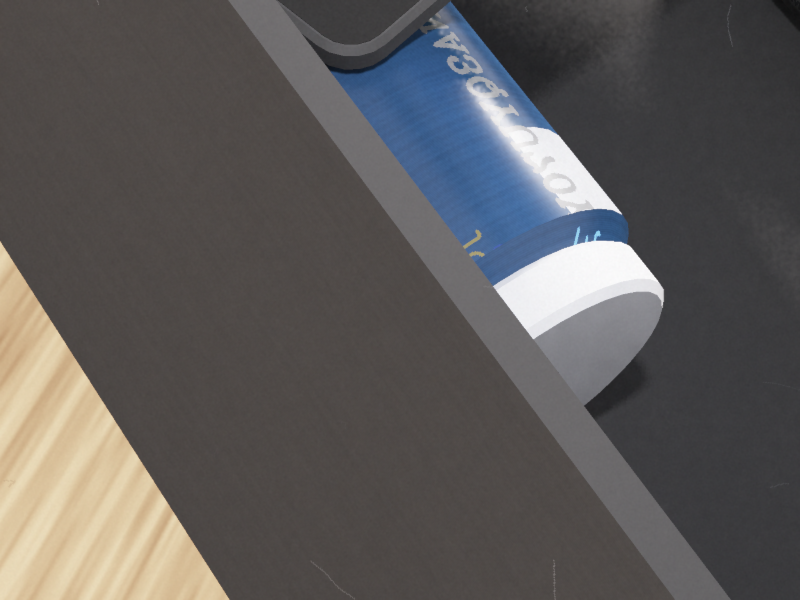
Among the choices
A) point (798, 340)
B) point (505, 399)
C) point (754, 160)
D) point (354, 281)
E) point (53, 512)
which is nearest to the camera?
point (505, 399)

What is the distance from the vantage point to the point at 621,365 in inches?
17.72

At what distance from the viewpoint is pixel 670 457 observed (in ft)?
1.593

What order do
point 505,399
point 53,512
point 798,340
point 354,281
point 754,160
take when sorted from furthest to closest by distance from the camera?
point 754,160 > point 798,340 > point 53,512 > point 354,281 > point 505,399

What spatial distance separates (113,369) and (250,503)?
5.3cm

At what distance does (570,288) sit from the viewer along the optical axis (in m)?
0.399

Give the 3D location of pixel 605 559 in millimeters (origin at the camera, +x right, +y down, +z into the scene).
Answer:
(34, 44, 313)

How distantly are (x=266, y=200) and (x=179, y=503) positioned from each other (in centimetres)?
9.1

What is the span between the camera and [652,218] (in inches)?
21.30

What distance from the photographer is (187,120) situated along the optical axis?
1.229 ft

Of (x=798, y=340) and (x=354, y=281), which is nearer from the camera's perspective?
(x=354, y=281)

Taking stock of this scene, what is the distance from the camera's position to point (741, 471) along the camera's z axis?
1.613 feet

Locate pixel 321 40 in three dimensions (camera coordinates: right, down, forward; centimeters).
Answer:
(-1.7, -5.7, 41.1)

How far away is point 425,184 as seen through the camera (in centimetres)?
40.5

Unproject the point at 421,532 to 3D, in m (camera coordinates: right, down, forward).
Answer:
(0.004, 0.044, 0.352)

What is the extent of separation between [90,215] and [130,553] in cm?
7.5

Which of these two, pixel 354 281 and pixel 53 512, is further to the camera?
pixel 53 512

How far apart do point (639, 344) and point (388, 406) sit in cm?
11.3

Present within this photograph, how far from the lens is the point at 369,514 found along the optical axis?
0.363 meters

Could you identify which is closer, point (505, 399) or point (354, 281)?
point (505, 399)

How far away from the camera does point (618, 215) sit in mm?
425

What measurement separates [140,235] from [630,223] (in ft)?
0.598

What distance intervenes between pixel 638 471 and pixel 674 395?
31 mm
